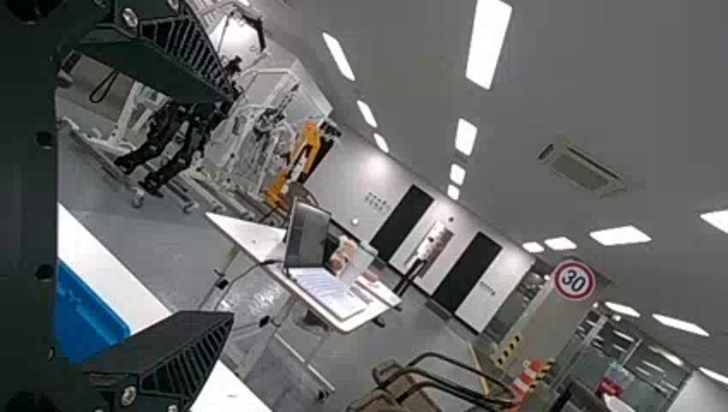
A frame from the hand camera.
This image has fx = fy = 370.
object width the round red-rimmed sign seen at (574, 278) = 47 centimetres
